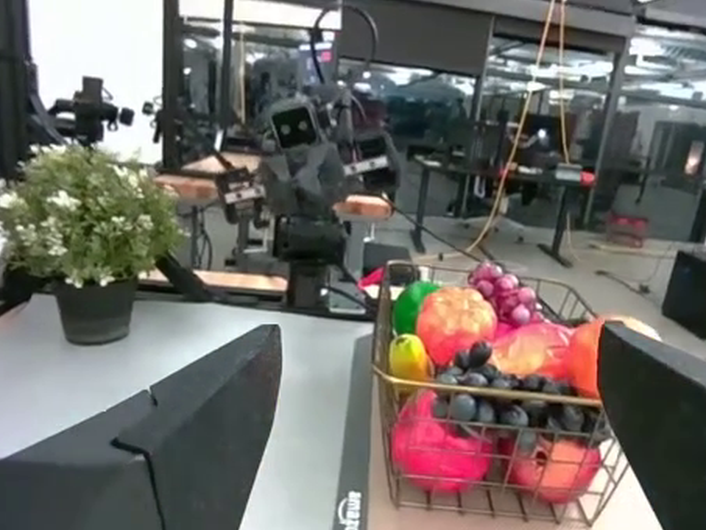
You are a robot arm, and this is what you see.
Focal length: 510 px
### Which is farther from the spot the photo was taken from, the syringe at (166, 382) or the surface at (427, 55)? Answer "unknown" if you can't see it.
unknown

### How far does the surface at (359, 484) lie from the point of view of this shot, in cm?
41.1

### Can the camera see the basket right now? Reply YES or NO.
YES

